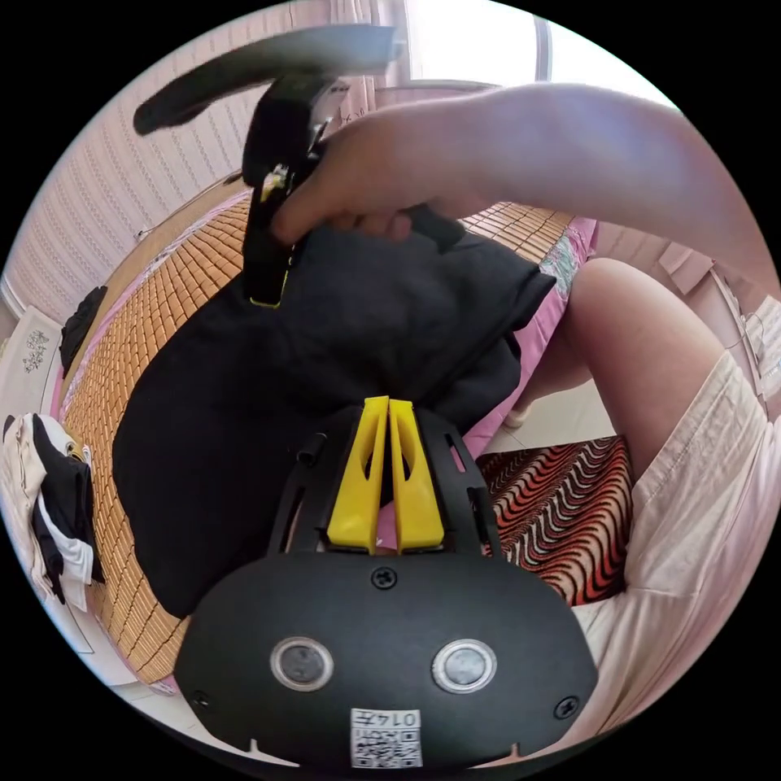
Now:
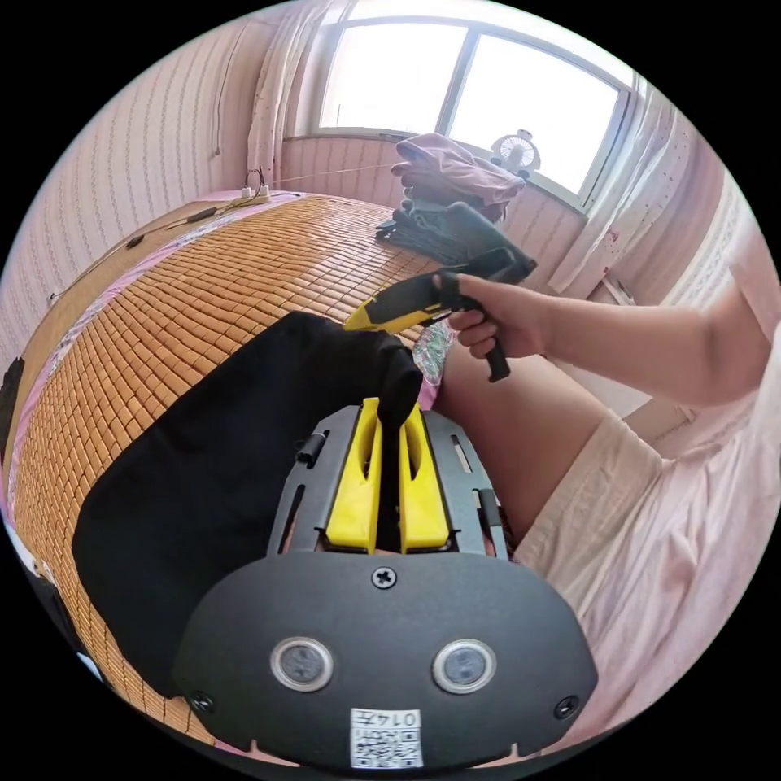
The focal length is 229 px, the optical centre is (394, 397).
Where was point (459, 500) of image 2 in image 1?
moved
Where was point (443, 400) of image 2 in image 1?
[567, 320]
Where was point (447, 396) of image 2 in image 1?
[573, 314]
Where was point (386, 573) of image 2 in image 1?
on the gripper
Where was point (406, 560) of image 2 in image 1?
on the gripper
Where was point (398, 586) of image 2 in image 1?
on the gripper
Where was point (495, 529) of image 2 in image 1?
on the gripper
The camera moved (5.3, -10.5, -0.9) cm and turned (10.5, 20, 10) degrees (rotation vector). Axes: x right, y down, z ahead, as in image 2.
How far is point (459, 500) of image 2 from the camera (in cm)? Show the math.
Same point in image 1: it moved, so can't triangulate
Estimated depth ≈ 6.9 cm
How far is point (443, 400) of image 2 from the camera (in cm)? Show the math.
Same point in image 1: (567, 320)
Lens distortion: too large to triangulate
Estimated depth ≈ 40.6 cm
